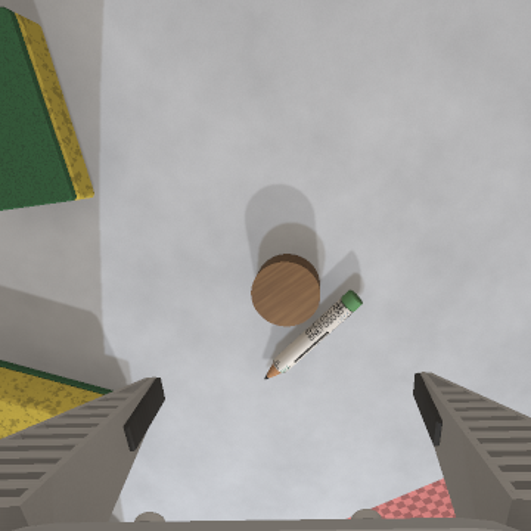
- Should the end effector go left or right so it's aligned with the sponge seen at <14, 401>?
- Left.
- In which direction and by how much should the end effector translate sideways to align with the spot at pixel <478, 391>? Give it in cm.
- Right 14.4 centimeters.
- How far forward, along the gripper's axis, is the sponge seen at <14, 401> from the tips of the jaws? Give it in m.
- Approximately 0.101 meters.
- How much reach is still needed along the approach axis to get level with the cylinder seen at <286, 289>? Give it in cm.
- Approximately 11.6 centimeters.
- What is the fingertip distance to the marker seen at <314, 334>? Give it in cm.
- Approximately 13.4 centimeters.
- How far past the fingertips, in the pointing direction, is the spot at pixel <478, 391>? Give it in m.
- Approximately 0.131 meters.
